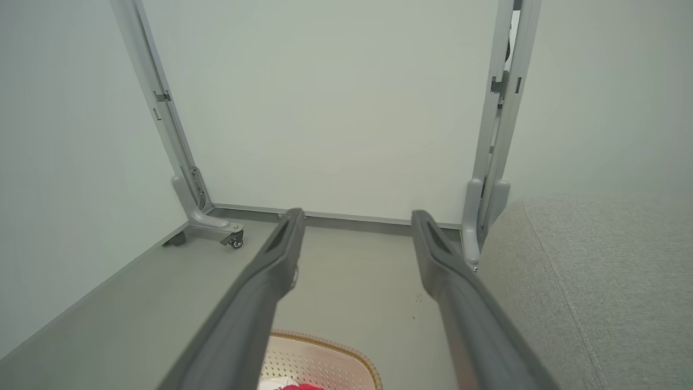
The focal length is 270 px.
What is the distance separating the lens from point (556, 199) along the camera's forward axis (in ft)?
1.413

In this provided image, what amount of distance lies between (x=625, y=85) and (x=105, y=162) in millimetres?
1267

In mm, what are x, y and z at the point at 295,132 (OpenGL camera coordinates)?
(-158, 194, -834)

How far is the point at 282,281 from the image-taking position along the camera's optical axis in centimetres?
8.6

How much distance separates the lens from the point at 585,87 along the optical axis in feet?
1.918

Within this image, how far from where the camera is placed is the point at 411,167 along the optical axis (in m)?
0.788

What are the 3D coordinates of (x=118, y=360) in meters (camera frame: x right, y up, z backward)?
(-0.544, -0.395, -0.614)

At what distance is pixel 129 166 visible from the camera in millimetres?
752

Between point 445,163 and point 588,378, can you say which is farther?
point 445,163

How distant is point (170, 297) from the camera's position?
2.537 feet

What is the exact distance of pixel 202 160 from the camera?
98.8 centimetres

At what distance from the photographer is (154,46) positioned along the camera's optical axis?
81.4 cm

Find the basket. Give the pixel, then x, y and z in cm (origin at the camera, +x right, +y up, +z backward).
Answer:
(320, 356), at (-4.4, -28.1, -46.3)

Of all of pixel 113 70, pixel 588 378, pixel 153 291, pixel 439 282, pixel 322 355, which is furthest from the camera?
pixel 153 291

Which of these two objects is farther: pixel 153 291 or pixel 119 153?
pixel 153 291

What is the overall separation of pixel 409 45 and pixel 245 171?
2.176 feet

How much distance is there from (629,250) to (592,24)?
0.511 metres

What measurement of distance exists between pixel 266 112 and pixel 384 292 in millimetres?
632
